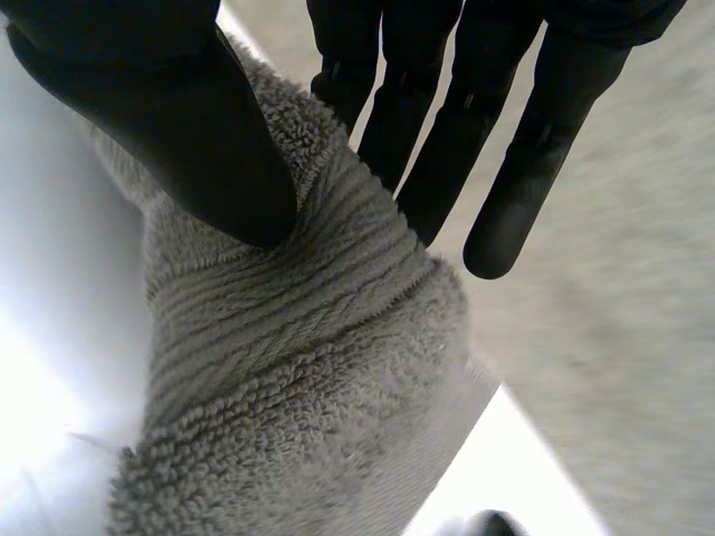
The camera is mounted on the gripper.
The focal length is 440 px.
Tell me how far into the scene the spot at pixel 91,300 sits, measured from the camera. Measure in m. 0.304
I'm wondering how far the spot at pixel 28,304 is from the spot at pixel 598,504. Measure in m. 0.688
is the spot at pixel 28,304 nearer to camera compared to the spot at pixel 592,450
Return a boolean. True
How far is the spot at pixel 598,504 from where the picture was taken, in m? 0.588
